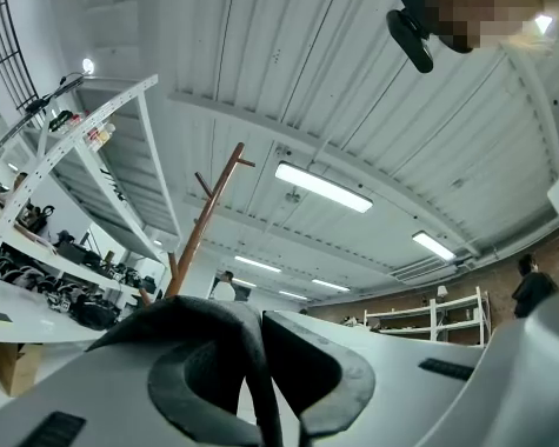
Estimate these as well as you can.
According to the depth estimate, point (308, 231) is 344 cm from the camera.
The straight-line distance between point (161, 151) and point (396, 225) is 395 cm.
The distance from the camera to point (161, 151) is 227 cm.
